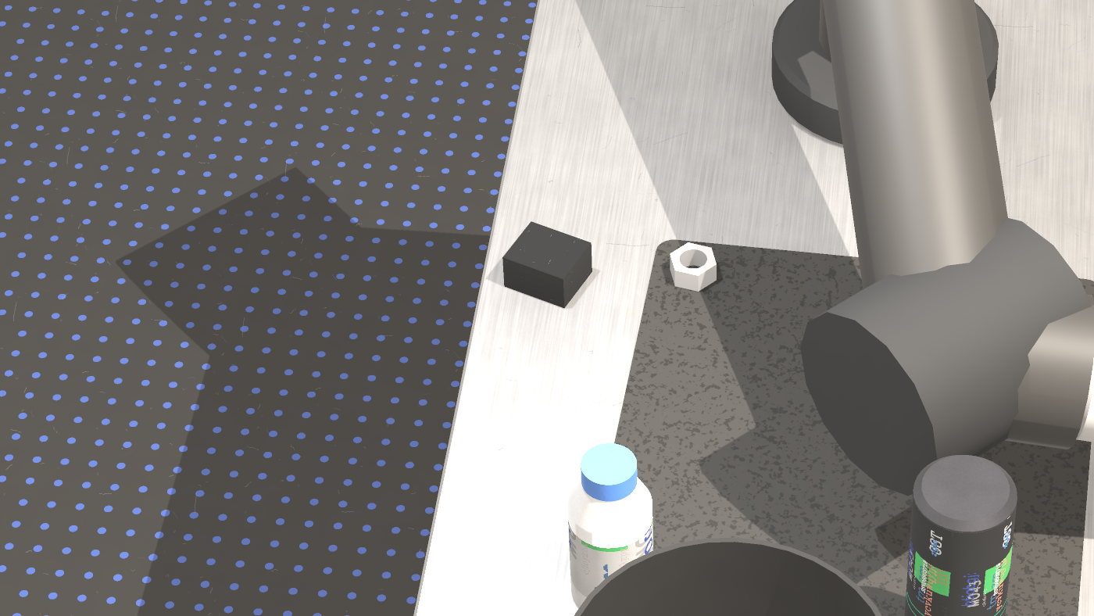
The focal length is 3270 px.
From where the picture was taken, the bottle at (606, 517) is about 1.74 metres away.
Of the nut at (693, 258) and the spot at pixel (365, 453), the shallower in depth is the nut at (693, 258).
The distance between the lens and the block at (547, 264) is 1.96 metres.
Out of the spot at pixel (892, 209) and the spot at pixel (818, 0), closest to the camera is the spot at pixel (892, 209).
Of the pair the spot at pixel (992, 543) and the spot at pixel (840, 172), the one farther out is the spot at pixel (840, 172).
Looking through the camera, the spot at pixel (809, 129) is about 2.07 metres away.
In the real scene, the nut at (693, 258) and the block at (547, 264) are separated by 0.09 metres, point to point.
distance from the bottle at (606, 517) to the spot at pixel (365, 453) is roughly 1.20 metres
